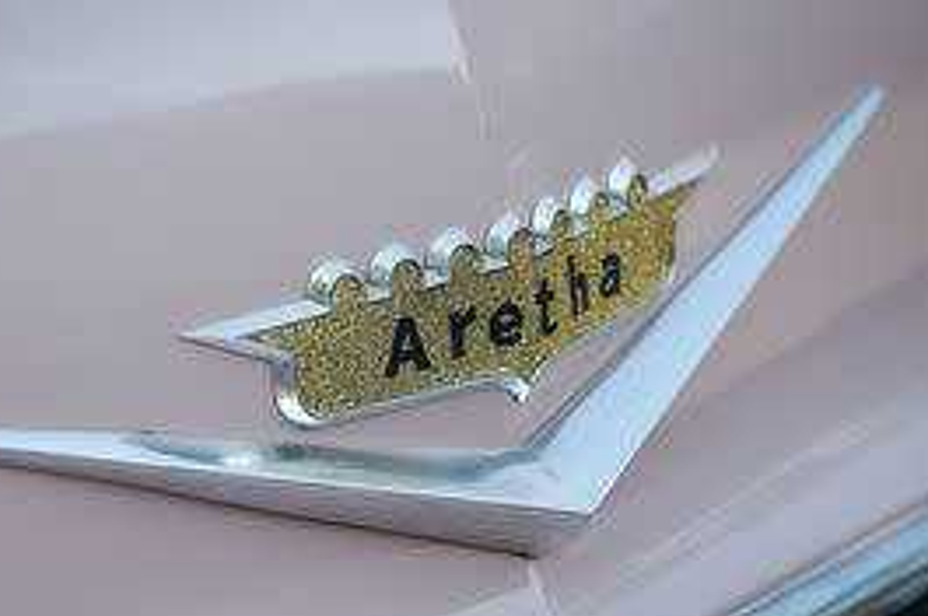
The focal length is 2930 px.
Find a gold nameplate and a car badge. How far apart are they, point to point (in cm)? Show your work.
Gold nameplate: at (467, 302), depth ≈ 153.3 cm
Car badge: at (428, 299), depth ≈ 152.0 cm
Difference in the image plane ≈ 2.0 cm
Depth difference = 153.3 - 152.0 = 1.3 cm
Distance = √(difference in the image plane² + depth difference²) = √(2.0² + 1.3²) = 2.4 cm
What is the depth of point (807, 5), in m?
1.701
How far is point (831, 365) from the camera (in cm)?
177.0
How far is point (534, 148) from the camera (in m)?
1.551
